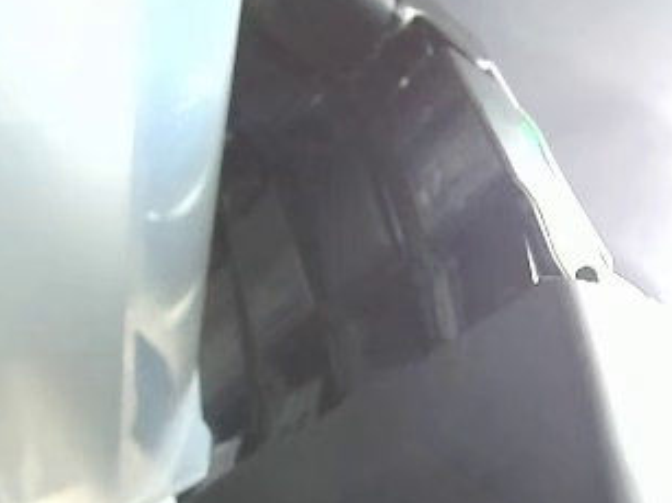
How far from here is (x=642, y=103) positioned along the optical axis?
0.36 metres

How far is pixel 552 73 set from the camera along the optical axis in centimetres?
36.1

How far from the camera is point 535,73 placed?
363mm

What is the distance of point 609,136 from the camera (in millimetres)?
374

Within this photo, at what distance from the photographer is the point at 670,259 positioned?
40.9cm

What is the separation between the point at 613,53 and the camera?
1.148 feet

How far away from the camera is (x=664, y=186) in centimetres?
38.4
